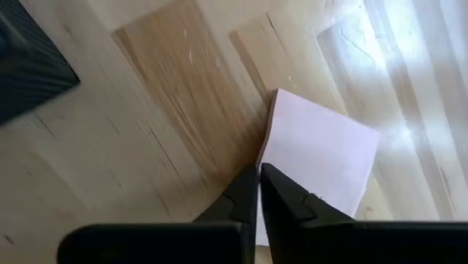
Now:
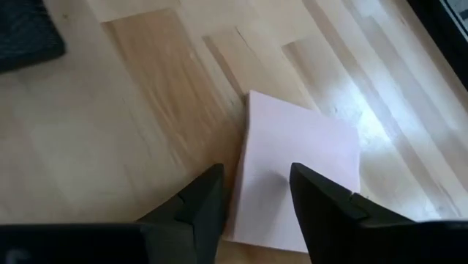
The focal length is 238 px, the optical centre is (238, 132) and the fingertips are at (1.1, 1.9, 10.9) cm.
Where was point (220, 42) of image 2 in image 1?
[248, 39]
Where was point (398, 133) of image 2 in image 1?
[423, 137]
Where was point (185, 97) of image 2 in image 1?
[212, 115]
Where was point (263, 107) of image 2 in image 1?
[288, 110]
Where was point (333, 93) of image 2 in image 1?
[364, 92]
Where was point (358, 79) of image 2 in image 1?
[396, 77]
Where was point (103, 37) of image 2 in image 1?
[116, 52]
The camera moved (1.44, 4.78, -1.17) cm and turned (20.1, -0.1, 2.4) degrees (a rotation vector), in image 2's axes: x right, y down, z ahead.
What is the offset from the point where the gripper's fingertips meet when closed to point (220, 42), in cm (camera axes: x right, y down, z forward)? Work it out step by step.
In image 1: (248, 39)
Lens distortion: small
Corrected for the turn = (248, 39) rotated by (-20.1, 0.1, -2.4) degrees = (246, 126)
Disparity in y = 126 - 42 = 84 px
Pixels from centre = 126 - 132 = -6 px
Depth = (focal length * move down - pixels from centre * move ahead) / disparity = (238 * 4.78 - (-6) * (-1.17)) / 84 = (1137.64 - 7.02) / 84 = 1130.62 / 84 = 13.5 cm
Right of the camera = (x - centre x) * depth / focal length = (220 - 238) * 13.5 / 238 = -1.0 cm
Down from the camera = (y - centre y) * depth / focal length = (42 - 132) * 13.5 / 238 = -5.1 cm
From the fingertips = (right, down, depth) - fingertips = (-1.0, -5.1, 13.5) - (1.1, 1.9, 10.9) = (-2.1, -7.0, 2.6) cm
Between the fingers? no
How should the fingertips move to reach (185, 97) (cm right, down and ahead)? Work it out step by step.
In image 1: (212, 115)
Lens distortion: small
Corrected for the turn = (212, 115) rotated by (-20.1, 0.1, -2.4) degrees = (213, 201)
Disparity in y = 201 - 97 = 104 px
Pixels from centre = 201 - 132 = 69 px
Depth = (focal length * move down - pixels from centre * move ahead) / disparity = (238 * 4.78 - 69 * (-1.17)) / 104 = (1137.64 - (-80.73)) / 104 = 1218.37 / 104 = 11.7 cm
Right of the camera = (x - centre x) * depth / focal length = (185 - 238) * 11.7 / 238 = -2.6 cm
Down from the camera = (y - centre y) * depth / focal length = (97 - 132) * 11.7 / 238 = -1.7 cm
From the fingertips = (right, down, depth) - fingertips = (-2.6, -1.7, 11.7) - (1.1, 1.9, 10.9) = (-3.7, -3.6, 0.8) cm
Between the fingers? no
